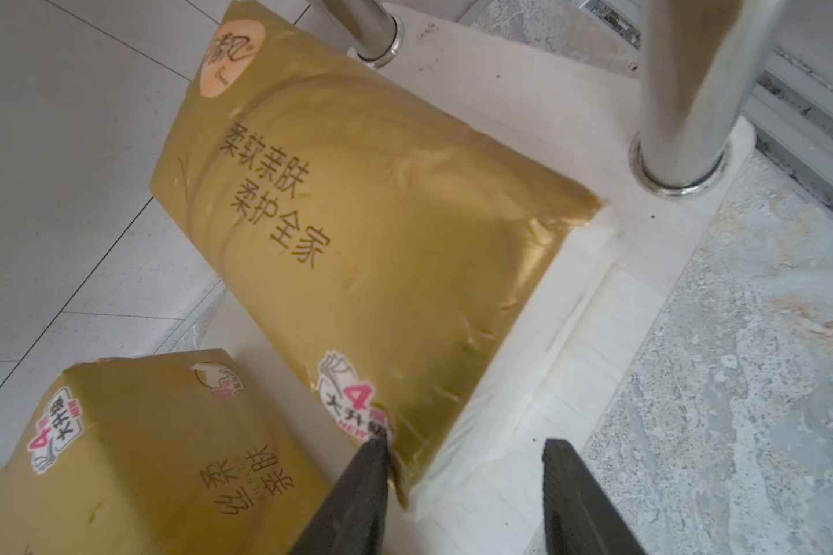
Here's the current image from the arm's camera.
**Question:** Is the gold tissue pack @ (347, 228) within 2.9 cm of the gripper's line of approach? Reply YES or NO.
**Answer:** NO

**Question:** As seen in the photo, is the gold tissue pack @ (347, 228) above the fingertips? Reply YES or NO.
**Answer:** YES

